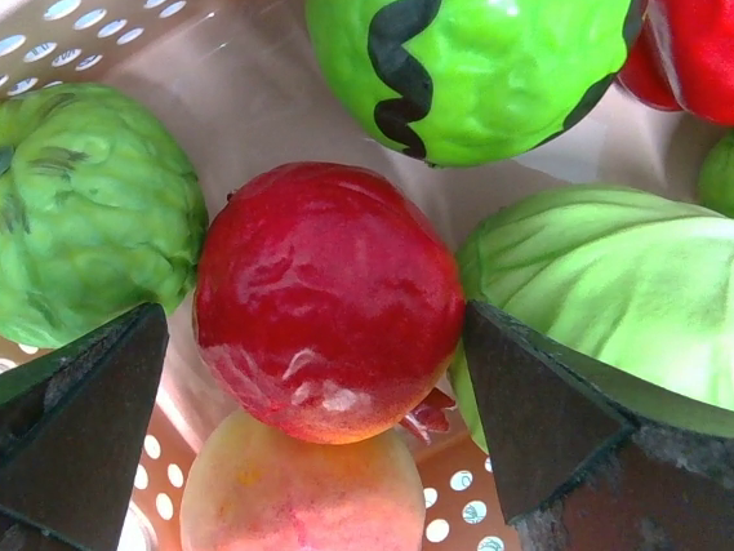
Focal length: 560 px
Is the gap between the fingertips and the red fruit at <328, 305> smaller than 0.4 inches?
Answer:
Nope.
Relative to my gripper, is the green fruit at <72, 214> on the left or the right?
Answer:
Left.
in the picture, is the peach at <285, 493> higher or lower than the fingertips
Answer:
Lower.
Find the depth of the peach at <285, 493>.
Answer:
6.3 inches.
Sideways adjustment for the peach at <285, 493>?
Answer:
Left 0.3 inches.
